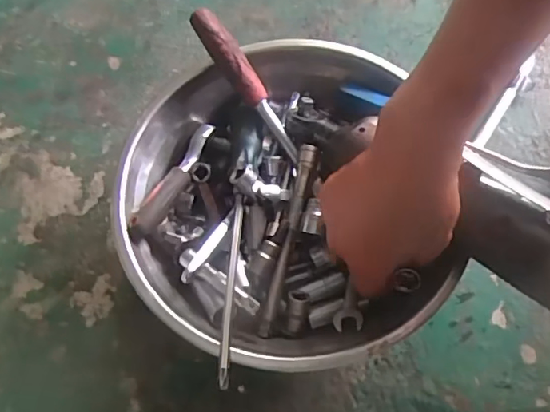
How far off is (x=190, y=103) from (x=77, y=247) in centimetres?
15.9

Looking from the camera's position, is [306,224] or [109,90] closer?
[306,224]

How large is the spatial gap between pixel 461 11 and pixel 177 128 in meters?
0.27

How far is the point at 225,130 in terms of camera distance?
47.7 cm

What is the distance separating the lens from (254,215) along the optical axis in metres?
0.43

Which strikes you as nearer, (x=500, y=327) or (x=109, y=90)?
(x=500, y=327)

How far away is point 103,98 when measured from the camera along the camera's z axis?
1.767 ft

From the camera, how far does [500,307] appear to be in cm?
43.5

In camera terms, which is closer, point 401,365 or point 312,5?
point 401,365

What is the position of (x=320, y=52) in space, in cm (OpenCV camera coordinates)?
(3.9, -13.3, 46.3)

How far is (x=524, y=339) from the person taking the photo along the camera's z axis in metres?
0.43

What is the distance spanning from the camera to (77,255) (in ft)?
1.53

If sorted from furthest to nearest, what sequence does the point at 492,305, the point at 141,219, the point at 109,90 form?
the point at 109,90
the point at 492,305
the point at 141,219

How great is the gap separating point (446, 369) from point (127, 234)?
268mm

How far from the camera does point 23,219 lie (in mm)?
480

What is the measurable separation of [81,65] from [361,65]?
11.39 inches

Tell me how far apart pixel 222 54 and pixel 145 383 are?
26.6 cm

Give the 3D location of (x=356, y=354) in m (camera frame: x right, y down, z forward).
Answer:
(0.055, 0.101, 0.357)

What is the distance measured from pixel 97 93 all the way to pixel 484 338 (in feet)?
1.40

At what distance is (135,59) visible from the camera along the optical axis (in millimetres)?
556

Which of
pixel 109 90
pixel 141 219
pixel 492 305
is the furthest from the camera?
pixel 109 90

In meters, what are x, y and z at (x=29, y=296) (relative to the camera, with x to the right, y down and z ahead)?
(-0.204, 0.075, 0.451)

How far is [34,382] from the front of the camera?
0.42 meters
